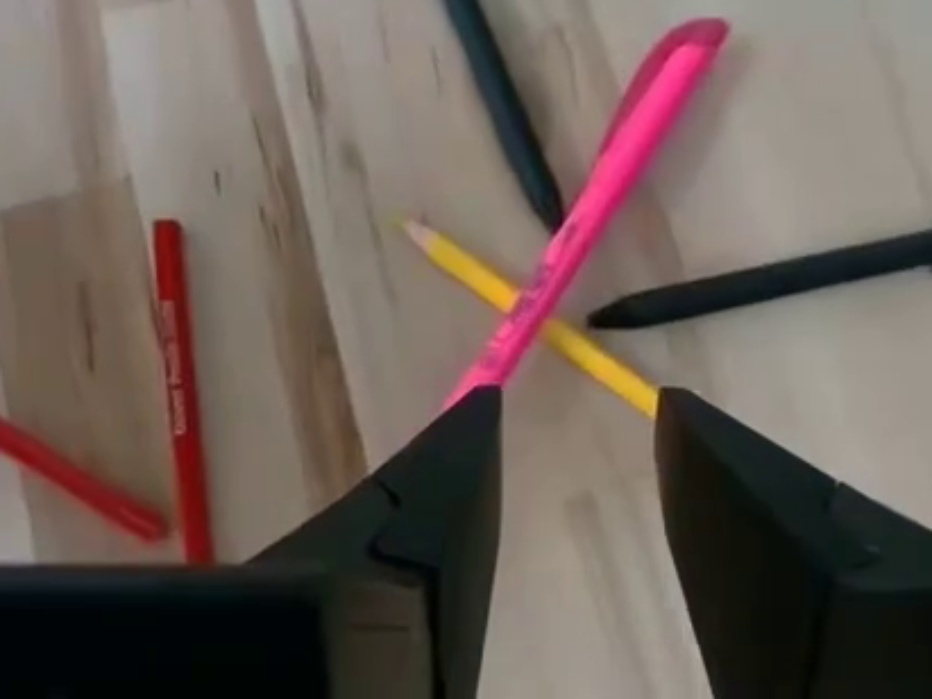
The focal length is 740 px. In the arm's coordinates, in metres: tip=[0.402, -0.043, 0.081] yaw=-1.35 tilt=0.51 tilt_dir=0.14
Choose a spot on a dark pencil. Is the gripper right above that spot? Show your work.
Dark pencil: at (477, 41)
Going straight down, the gripper lands at: (548, 421)
Offset right in the picture ≈ -0.020 m
Offset up in the picture ≈ 0.107 m
Picture right, in the arm's axes = (cos(yaw), sin(yaw)) = (cos(-1.35), sin(-1.35)) = (0.219, -0.976)
Picture up, in the arm's axes = (-sin(yaw), cos(yaw)) = (0.976, 0.219)
Move = offset right × picture right + offset up × picture up = -0.020 × (0.219, -0.976) + 0.107 × (0.976, 0.219) = (0.100, 0.043) m
Target = tip + move = (0.402, -0.043) + (0.100, 0.043) = (0.502, 0.000) m
Length of the move = √(0.100² + 0.043²) = 0.109 m
Lined up (within 0.02 m)? 0.109 ≥ 0.02, so no
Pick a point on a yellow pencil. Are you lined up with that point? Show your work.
Yellow pencil: at (592, 350)
Going straight down, the gripper lands at: (548, 421)
Offset right in the picture ≈ 0.012 m
Offset up in the picture ≈ 0.020 m
Picture right, in the arm's axes = (cos(yaw), sin(yaw)) = (cos(-1.35), sin(-1.35)) = (0.219, -0.976)
Picture up, in the arm's axes = (-sin(yaw), cos(yaw)) = (0.976, 0.219)
Move = offset right × picture right + offset up × picture up = 0.012 × (0.219, -0.976) + 0.020 × (0.976, 0.219) = (0.022, -0.007) m
Target = tip + move = (0.402, -0.043) + (0.022, -0.007) = (0.424, -0.050) m
Length of the move = √(0.022² + (-0.007)²) = 0.023 m
Lined up (within 0.02 m)? 0.023 ≥ 0.02, so no
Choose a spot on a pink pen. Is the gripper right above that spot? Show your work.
Pink pen: at (592, 203)
Going straight down, the gripper lands at: (548, 421)
Offset right in the picture ≈ 0.012 m
Offset up in the picture ≈ 0.059 m
Picture right, in the arm's axes = (cos(yaw), sin(yaw)) = (cos(-1.35), sin(-1.35)) = (0.219, -0.976)
Picture up, in the arm's axes = (-sin(yaw), cos(yaw)) = (0.976, 0.219)
Move = offset right × picture right + offset up × picture up = 0.012 × (0.219, -0.976) + 0.059 × (0.976, 0.219) = (0.060, 0.001) m
Target = tip + move = (0.402, -0.043) + (0.060, 0.001) = (0.462, -0.042) m
Length of the move = √(0.060² + 0.001²) = 0.060 m
Lined up (within 0.02 m)? 0.060 ≥ 0.02, so no
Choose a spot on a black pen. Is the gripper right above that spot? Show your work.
Black pen: at (837, 268)
Going straight down, the gripper lands at: (548, 421)
Offset right in the picture ≈ 0.081 m
Offset up in the picture ≈ 0.042 m
Picture right, in the arm's axes = (cos(yaw), sin(yaw)) = (cos(-1.35), sin(-1.35)) = (0.219, -0.976)
Picture up, in the arm's axes = (-sin(yaw), cos(yaw)) = (0.976, 0.219)
Move = offset right × picture right + offset up × picture up = 0.081 × (0.219, -0.976) + 0.042 × (0.976, 0.219) = (0.059, -0.070) m
Target = tip + move = (0.402, -0.043) + (0.059, -0.070) = (0.461, -0.113) m
Length of the move = √(0.059² + (-0.070)²) = 0.092 m
Lined up (within 0.02 m)? 0.092 ≥ 0.02, so no
